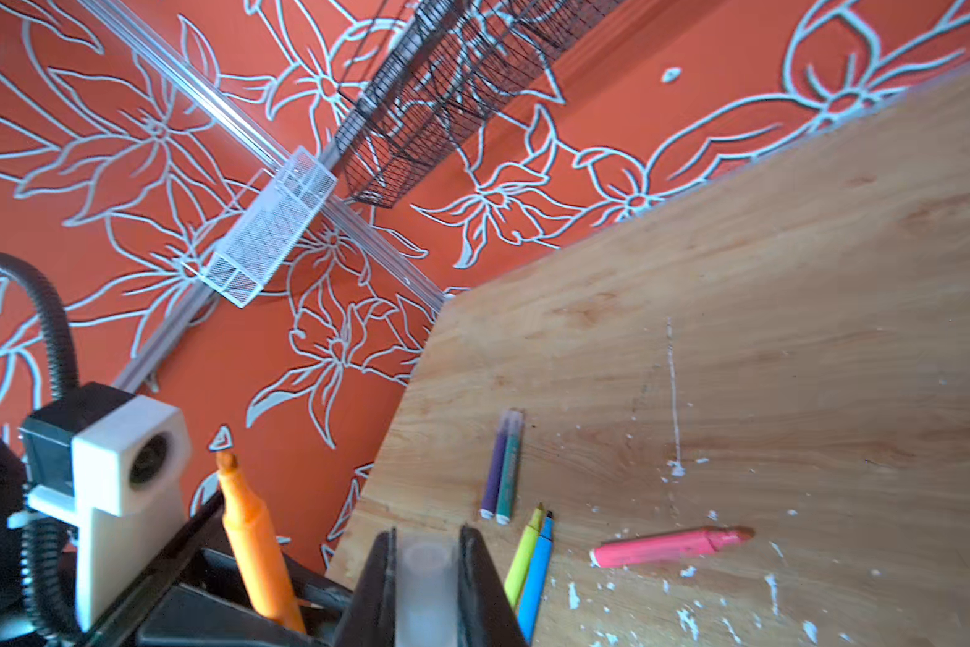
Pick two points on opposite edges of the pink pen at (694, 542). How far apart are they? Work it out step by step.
True span ≈ 12.3 cm
Edges: (590, 559), (753, 534)
Span in pixels = √((753 - 590)² + (559 - 534)²) = 165 px
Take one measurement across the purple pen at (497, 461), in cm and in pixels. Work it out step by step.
True span ≈ 13.5 cm
Edges: (485, 518), (509, 410)
Span in pixels = √((509 - 485)² + (518 - 410)²) = 111 px
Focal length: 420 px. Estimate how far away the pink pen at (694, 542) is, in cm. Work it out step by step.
Distance = focal length · true span / span in pixels = 420 · 12.3 / 165 = 31.3 cm
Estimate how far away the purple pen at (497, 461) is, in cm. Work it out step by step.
Distance = focal length · true span / span in pixels = 420 · 13.5 / 111 = 51.1 cm
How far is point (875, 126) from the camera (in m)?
0.41
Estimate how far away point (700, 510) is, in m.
0.33
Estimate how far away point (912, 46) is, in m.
0.40
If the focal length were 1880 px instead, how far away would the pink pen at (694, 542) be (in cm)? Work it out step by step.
Distance = focal length · true span / span in pixels = 1880 · 12.3 / 165 = 140.1 cm
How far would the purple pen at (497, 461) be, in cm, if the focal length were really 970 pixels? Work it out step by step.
Distance = focal length · true span / span in pixels = 970 · 13.5 / 111 = 118.0 cm
